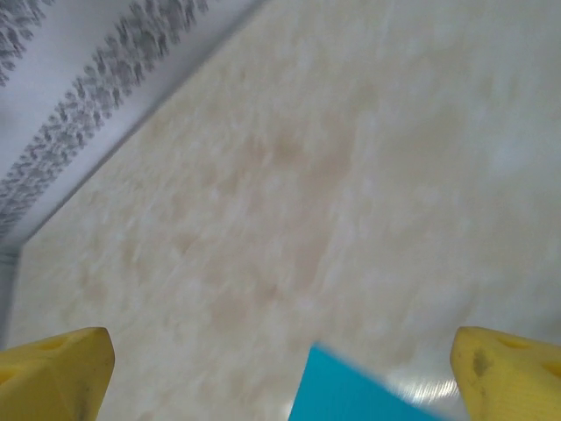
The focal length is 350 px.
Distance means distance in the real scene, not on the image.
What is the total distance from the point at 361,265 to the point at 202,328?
0.178 m

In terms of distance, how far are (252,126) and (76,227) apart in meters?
0.438

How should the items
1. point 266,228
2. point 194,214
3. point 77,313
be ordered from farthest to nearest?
1. point 77,313
2. point 194,214
3. point 266,228

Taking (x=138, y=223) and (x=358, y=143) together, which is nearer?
(x=358, y=143)

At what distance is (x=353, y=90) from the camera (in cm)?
29.9

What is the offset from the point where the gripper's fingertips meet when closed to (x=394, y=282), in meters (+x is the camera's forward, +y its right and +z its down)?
(0.139, 0.076, 0.011)

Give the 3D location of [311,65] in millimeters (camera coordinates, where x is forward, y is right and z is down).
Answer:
(342, 31, -148)

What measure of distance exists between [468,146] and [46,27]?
0.490 meters

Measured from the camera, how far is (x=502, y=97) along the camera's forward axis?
220mm

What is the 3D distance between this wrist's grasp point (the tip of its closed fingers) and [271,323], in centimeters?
20.3

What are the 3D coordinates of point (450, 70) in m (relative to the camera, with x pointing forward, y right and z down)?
(0.247, 0.123, -0.104)

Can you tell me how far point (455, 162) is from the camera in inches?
8.98

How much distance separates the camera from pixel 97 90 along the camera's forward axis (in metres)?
0.509

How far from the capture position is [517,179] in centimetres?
20.2

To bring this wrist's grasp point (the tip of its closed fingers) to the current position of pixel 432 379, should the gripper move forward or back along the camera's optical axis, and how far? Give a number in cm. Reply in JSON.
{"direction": "forward", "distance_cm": 10.9}

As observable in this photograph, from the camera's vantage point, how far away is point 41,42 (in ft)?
1.421

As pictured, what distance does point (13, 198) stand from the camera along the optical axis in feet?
2.233

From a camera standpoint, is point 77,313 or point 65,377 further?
point 77,313

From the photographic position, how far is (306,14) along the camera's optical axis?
36.8cm

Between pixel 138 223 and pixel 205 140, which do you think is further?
pixel 138 223

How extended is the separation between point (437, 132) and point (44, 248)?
2.523ft

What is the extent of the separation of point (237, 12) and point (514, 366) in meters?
0.491

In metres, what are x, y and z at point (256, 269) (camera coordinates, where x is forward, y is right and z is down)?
(0.315, -0.022, 0.050)

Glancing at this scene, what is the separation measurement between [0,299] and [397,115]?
949 mm

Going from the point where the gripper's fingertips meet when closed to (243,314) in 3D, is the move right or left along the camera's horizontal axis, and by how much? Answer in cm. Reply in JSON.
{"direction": "left", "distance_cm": 3.4}

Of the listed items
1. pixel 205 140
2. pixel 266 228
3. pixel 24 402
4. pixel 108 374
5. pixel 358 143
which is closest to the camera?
pixel 24 402

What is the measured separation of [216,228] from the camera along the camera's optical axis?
36.8 centimetres
